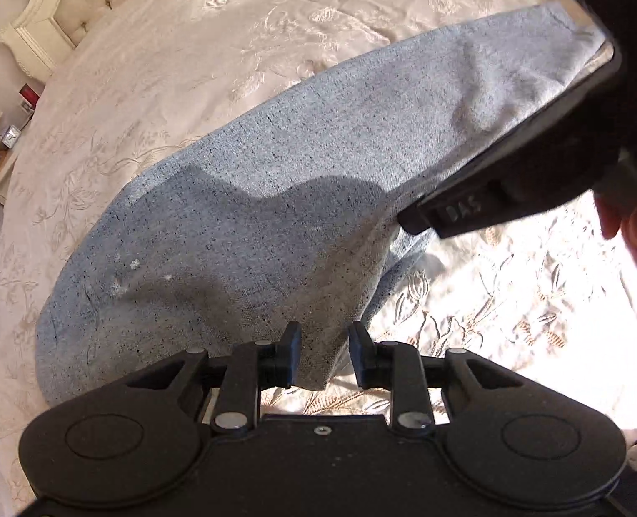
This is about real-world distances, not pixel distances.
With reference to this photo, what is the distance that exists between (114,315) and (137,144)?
0.795 ft

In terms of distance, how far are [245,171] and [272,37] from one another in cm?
28.8

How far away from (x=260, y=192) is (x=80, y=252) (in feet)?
0.608

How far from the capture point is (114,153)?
0.354 metres

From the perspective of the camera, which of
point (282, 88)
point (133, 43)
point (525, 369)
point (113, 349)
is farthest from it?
point (133, 43)

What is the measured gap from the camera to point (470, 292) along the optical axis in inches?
7.04

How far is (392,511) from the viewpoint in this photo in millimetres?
37

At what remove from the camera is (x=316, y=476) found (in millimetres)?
46

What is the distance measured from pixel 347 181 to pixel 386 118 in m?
0.070

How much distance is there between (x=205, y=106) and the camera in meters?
0.328

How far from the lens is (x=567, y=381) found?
0.141 metres

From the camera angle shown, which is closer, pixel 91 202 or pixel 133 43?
pixel 91 202

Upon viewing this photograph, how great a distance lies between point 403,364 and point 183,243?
18.7 centimetres

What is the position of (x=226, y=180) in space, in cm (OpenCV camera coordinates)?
(-7.1, -6.0, 22.8)

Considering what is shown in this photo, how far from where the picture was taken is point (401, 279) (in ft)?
0.625

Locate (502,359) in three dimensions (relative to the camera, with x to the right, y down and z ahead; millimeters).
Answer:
(112, 61, 160)

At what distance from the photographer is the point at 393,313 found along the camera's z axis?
185mm

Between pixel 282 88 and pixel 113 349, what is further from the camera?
pixel 282 88

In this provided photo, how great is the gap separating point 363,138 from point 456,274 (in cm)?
12.7

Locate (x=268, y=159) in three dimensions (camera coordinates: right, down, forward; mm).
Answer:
(-39, -76, 231)

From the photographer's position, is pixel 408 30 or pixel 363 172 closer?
pixel 363 172

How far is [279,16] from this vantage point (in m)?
0.399

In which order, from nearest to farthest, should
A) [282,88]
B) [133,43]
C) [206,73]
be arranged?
[282,88] < [206,73] < [133,43]
